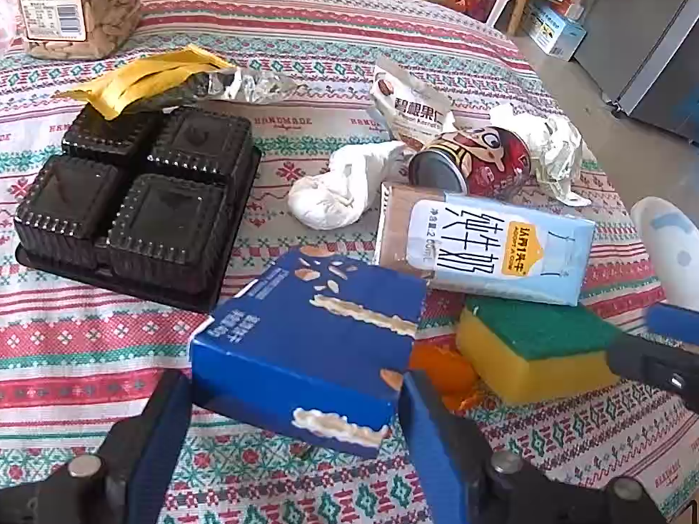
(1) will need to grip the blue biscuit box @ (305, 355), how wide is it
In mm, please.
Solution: Approximately 55 millimeters.
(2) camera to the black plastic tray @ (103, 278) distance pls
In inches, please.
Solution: 7.8 inches from the camera.
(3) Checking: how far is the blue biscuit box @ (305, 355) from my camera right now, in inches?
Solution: Roughly 4.4 inches.
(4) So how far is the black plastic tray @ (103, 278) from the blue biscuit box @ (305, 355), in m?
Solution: About 0.128 meters apart.
